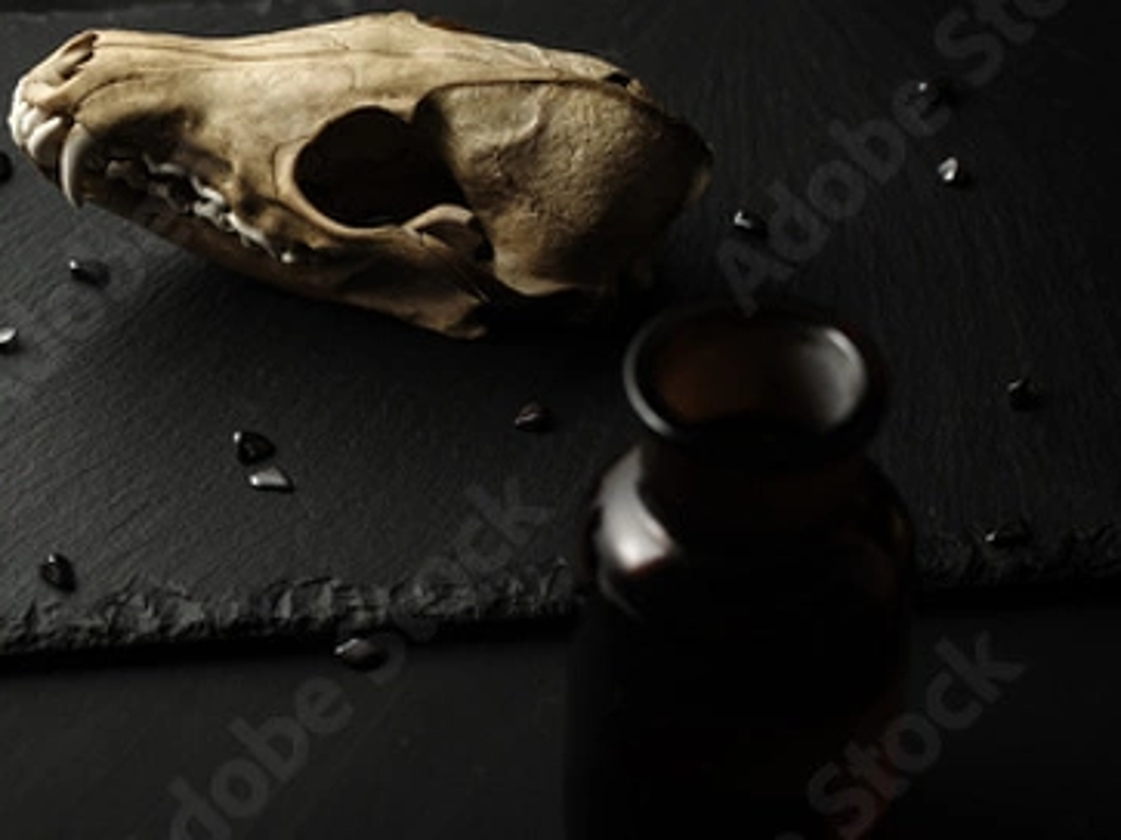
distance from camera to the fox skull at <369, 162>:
97 cm
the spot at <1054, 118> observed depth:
103 cm
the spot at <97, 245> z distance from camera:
100 cm
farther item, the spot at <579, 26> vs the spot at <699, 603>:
the spot at <579, 26>
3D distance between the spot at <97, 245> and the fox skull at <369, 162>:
7 cm
